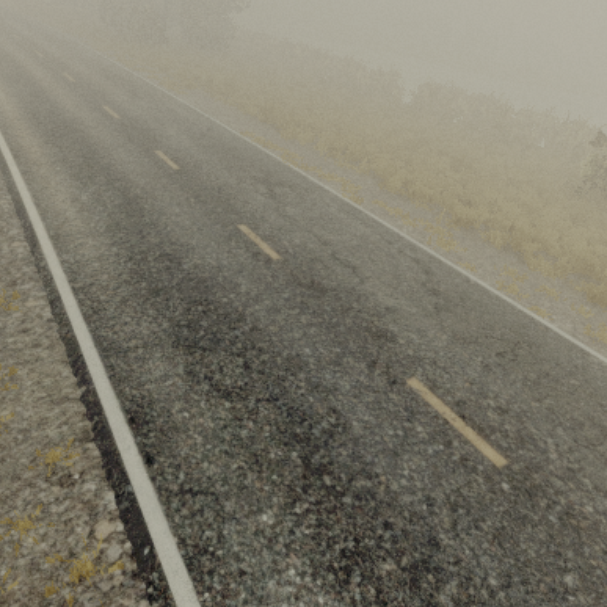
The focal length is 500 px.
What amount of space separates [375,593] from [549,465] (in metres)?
2.76

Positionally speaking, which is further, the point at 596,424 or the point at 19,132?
the point at 19,132

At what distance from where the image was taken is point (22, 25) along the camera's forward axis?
31.3 metres

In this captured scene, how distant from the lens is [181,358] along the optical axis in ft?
22.0

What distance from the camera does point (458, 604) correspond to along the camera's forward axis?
4701 mm

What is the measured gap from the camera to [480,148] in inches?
779

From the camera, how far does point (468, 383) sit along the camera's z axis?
718 cm

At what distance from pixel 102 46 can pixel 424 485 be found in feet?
111

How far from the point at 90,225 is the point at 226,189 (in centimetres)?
358

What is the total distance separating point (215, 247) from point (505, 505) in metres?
6.12

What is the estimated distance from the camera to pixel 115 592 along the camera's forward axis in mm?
4502

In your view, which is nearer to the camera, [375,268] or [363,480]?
[363,480]

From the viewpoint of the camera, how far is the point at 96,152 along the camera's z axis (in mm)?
12616

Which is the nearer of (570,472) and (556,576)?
(556,576)

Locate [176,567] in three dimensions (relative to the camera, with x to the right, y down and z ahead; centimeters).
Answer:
(-111, 222, 462)

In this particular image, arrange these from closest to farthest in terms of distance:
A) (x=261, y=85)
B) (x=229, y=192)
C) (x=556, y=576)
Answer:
(x=556, y=576)
(x=229, y=192)
(x=261, y=85)

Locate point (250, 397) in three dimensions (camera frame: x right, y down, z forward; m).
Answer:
(-0.66, 1.10, 6.31)

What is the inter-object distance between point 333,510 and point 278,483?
598 mm

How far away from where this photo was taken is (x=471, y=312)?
890 cm

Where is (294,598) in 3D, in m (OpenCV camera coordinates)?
(-0.09, 2.41, 4.54)

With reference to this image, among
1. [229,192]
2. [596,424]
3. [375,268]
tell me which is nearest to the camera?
[596,424]

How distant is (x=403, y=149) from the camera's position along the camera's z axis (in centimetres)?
1747
